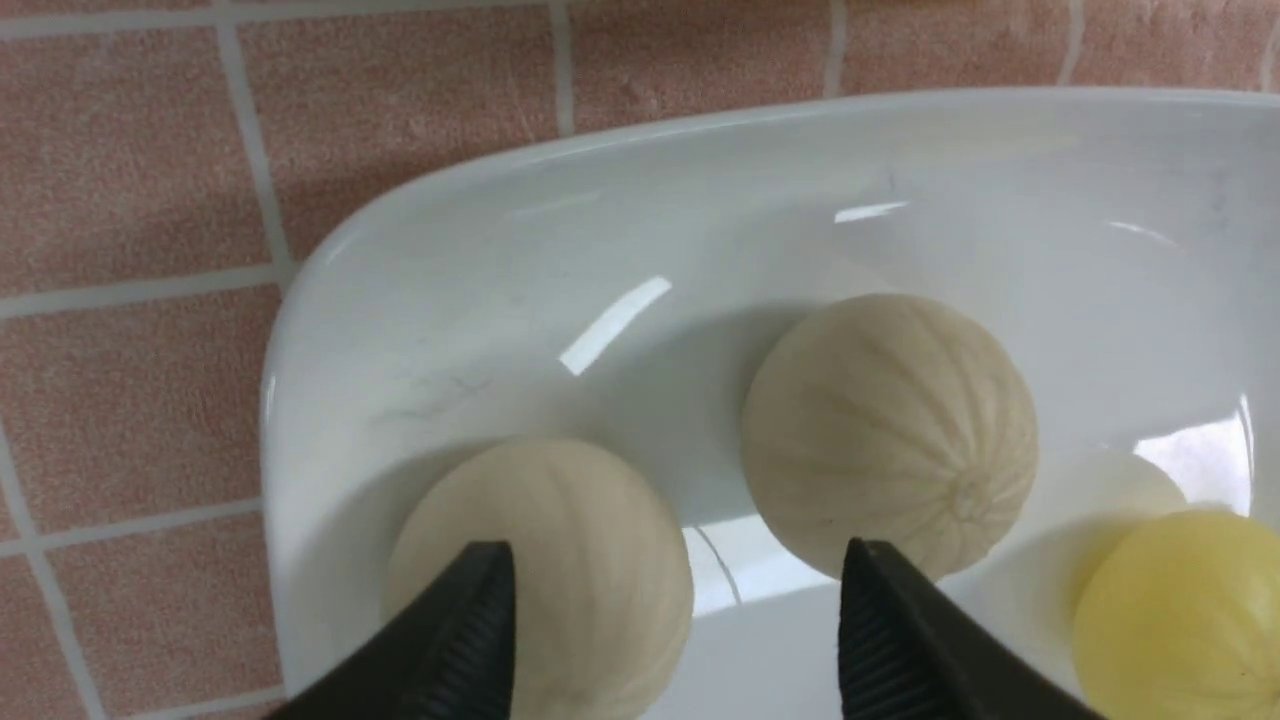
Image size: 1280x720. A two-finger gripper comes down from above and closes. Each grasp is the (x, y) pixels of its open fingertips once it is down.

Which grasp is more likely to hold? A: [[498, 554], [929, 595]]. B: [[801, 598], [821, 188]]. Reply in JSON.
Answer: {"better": "B", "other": "slips"}

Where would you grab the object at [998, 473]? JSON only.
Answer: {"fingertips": [[629, 382], [1053, 447]]}

